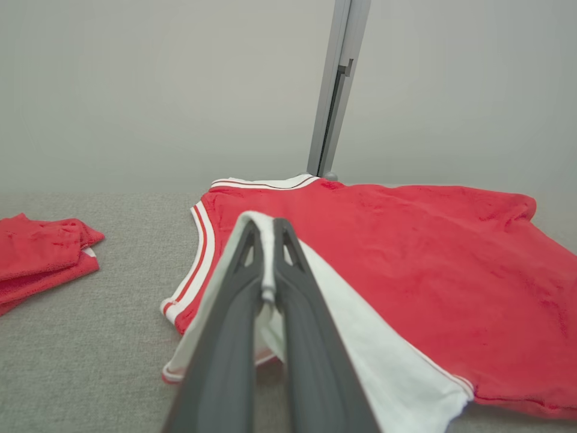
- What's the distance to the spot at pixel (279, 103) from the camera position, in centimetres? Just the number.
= 61.9
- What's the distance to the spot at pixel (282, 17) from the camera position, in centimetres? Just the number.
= 52.8
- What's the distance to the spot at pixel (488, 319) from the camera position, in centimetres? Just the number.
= 24.2
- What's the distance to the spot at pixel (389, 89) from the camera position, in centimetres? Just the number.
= 64.6
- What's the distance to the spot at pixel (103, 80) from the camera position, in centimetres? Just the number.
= 52.8
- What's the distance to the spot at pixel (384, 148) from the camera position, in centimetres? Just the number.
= 73.1
